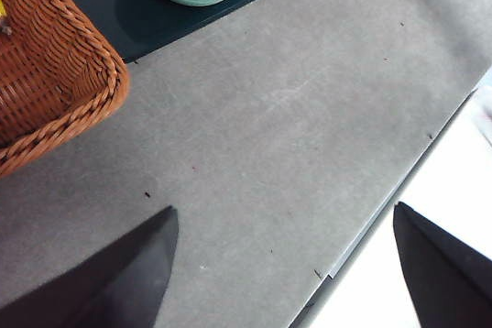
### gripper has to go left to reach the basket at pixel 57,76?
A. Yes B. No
A

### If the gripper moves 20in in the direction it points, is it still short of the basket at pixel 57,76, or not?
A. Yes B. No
B

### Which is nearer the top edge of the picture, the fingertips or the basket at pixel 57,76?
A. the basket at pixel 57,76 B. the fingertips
A

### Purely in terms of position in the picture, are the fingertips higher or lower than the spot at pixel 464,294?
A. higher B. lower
A

